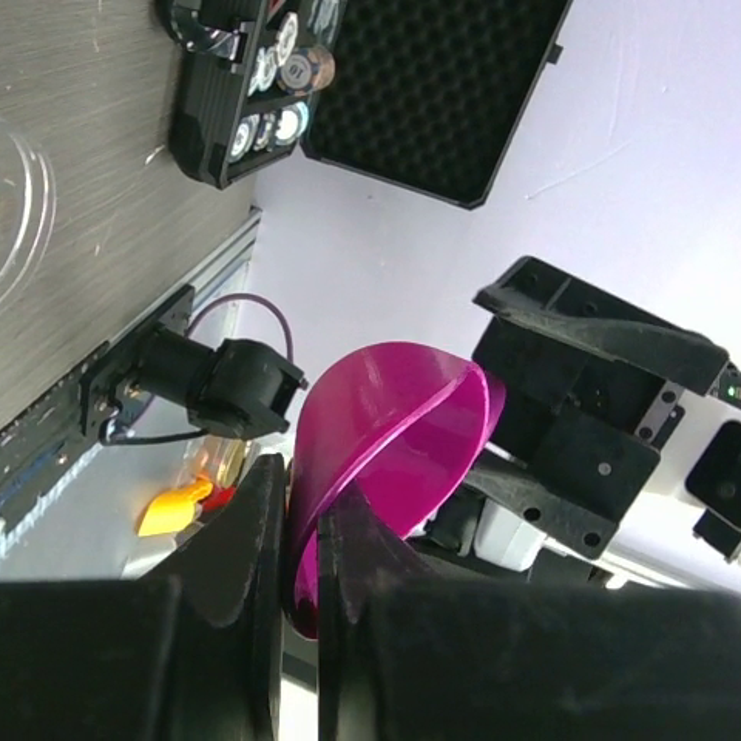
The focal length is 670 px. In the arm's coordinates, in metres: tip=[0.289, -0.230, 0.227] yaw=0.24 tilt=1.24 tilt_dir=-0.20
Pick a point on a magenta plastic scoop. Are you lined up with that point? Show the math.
Magenta plastic scoop: at (405, 402)
Going straight down, the gripper lands at: (295, 454)
Offset right in the picture ≈ 0.010 m
Offset up in the picture ≈ 0.035 m
Picture right, in the arm's axes = (cos(yaw), sin(yaw)) = (cos(0.24), sin(0.24)) = (0.971, 0.238)
Picture up, in the arm's axes = (-sin(yaw), cos(yaw)) = (-0.238, 0.971)
Move = offset right · picture right + offset up · picture up = 0.010 · (0.971, 0.238) + 0.035 · (-0.238, 0.971) = (0.001, 0.036) m
Goal = tip + move = (0.289, -0.230) + (0.001, 0.036) = (0.290, -0.194) m
Distance to move = √(0.001² + 0.036²) = 0.036 m
Lined up (within 0.02 m)? 0.036 ≥ 0.02, so no
